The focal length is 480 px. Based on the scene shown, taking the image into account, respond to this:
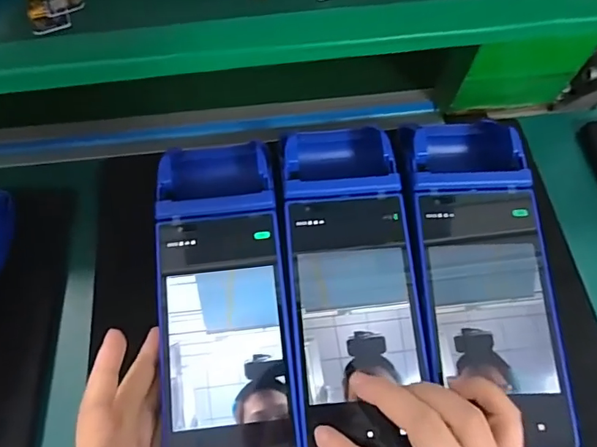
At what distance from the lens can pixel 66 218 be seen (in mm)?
373

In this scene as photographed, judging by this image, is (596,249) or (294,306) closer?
(294,306)

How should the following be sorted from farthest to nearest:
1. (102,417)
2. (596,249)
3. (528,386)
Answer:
(596,249) → (528,386) → (102,417)

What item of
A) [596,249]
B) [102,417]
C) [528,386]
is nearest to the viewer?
[102,417]

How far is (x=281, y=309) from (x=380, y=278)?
0.067 metres

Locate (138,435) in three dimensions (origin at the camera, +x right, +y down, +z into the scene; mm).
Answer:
(-92, 120, 279)

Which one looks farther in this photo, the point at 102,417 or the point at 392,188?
the point at 392,188

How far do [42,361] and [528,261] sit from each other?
1.089 ft

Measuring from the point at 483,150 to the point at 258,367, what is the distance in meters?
0.235

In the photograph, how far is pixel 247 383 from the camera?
11.65 inches

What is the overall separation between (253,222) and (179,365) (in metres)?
0.099

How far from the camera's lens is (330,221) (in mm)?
320

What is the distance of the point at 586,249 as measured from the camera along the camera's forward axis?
0.404 m

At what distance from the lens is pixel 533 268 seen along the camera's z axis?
0.318 m

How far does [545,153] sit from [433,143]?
12.0 cm

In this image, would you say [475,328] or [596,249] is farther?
[596,249]

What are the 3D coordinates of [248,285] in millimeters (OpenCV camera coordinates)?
(-32, 39, 308)

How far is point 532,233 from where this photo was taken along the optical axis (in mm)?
322

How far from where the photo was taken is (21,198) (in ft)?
1.194

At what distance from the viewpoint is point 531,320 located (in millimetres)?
312

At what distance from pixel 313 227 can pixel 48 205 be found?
0.703 feet

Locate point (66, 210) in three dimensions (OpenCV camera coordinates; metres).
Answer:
(-0.185, -0.011, 0.375)

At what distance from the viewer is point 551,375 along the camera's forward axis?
0.996 ft
